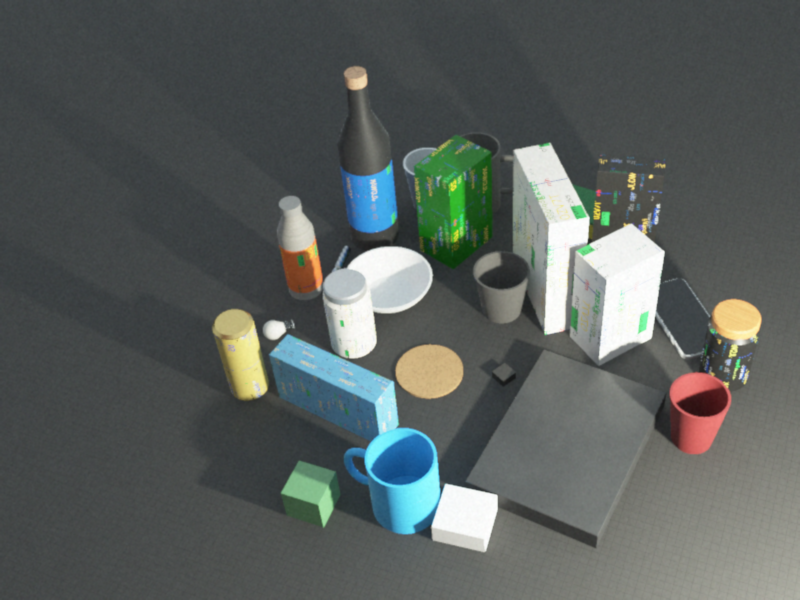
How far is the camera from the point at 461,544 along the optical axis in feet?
4.118

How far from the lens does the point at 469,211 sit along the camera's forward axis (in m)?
1.541

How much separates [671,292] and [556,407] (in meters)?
0.284

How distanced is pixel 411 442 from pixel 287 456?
188mm

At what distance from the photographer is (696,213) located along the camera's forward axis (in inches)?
64.32

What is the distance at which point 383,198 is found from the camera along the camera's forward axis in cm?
155.9

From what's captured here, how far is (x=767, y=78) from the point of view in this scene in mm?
1862

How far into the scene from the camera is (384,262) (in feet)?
5.193

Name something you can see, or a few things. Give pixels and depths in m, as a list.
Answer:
- jar [731, 343]: 1.318 m
- bulb [276, 329]: 1.497 m

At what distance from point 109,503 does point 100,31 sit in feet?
3.791

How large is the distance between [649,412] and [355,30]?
1.070m

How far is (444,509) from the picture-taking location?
1261 millimetres

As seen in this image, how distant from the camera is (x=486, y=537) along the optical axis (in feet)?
4.081

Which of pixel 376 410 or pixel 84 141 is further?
pixel 84 141

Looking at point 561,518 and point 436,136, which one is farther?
point 436,136

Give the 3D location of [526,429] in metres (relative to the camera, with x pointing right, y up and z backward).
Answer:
(0.161, -0.165, -1.338)

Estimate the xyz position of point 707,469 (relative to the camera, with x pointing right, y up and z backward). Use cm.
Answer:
(38.3, -21.1, -131.0)

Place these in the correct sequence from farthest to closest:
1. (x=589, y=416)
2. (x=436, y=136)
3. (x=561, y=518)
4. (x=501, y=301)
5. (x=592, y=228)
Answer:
(x=436, y=136) → (x=592, y=228) → (x=501, y=301) → (x=589, y=416) → (x=561, y=518)
